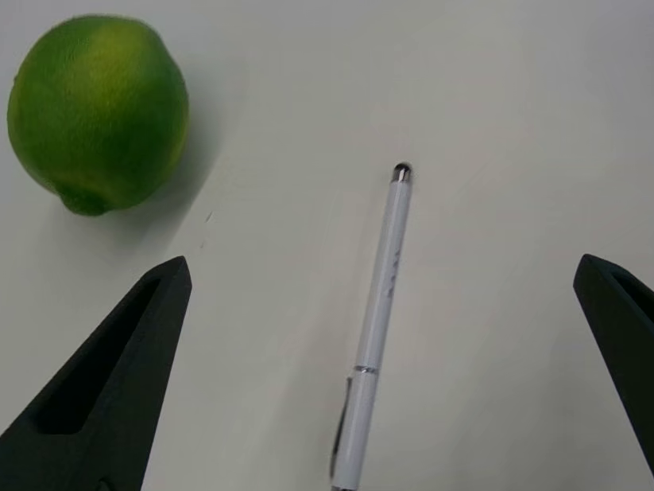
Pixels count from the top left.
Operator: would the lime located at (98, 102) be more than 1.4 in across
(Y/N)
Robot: Y
